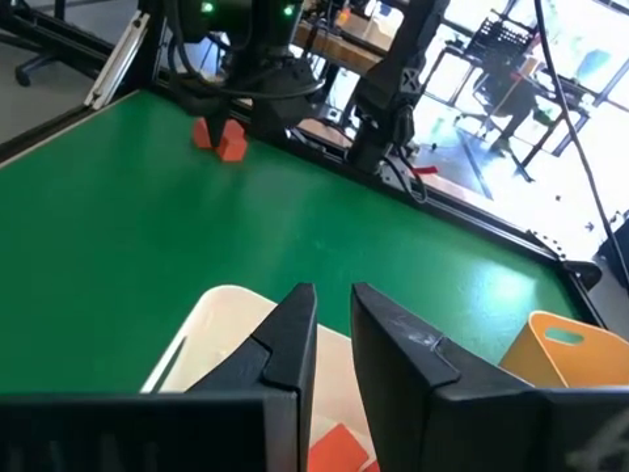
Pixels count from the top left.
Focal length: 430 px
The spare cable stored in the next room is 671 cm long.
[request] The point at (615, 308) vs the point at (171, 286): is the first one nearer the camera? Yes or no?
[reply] no
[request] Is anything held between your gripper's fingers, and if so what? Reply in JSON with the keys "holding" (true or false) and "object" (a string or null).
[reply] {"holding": false, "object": null}
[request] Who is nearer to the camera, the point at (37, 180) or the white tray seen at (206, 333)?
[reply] the white tray seen at (206, 333)
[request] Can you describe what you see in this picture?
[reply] Two dark gripper fingers reach over a green tabletop with a white container holding red pieces, an orange bin to the right, red blocks near the far edge, and robot equipment and a bright room with chairs and desks behind.
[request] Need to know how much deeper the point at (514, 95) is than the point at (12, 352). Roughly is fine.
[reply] 344 centimetres
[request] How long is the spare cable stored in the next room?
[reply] 671 cm
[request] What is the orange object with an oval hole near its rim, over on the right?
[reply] A bin
